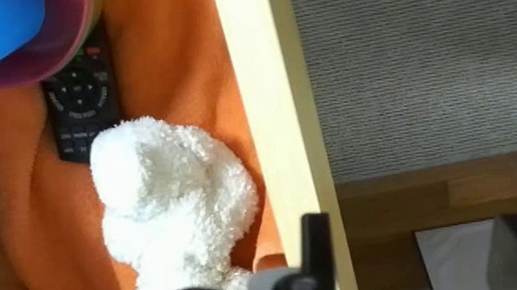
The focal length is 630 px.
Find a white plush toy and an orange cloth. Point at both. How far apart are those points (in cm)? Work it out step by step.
White plush toy: pixel (177, 202), depth ≈ 40.2 cm
Orange cloth: pixel (64, 237), depth ≈ 47.9 cm
Offset across the image ≈ 10.3 cm
Depth offset = 47.9 − 40.2 = 7.7 cm
Straight-line distance = √(offset across the image² + depth offset²) = √(10.3² + 7.7²) = 12.9 cm
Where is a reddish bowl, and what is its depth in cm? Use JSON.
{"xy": [56, 38], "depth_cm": 39.0}
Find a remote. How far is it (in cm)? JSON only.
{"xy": [81, 104], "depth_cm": 43.2}
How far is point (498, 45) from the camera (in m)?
1.001
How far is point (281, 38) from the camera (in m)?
0.278
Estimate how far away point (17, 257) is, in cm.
47.7
